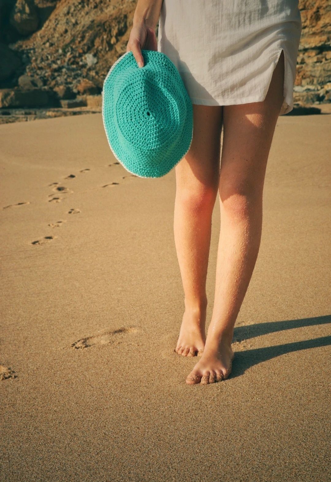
Along its longest axis, the turquoise crochet hat at (146,114) measures 1.1 feet.
